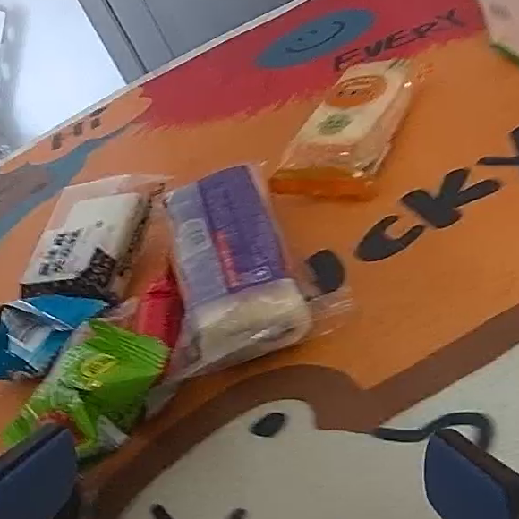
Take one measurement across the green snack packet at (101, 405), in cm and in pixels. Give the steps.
Real size ≈ 3.2 cm
Edges: (51, 368), (131, 427)
Apparent size = √((131 - 51)² + (427 - 368)²) = 99 px
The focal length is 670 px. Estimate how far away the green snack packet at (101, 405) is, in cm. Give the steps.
Distance = focal length · real size / apparent size = 670 · 3.2 / 99 = 21.7 cm
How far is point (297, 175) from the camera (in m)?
0.30
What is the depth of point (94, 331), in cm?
22.0
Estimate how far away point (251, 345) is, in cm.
22.2
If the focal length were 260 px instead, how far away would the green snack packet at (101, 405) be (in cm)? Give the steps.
Distance = focal length · real size / apparent size = 260 · 3.2 / 99 = 8.4 cm
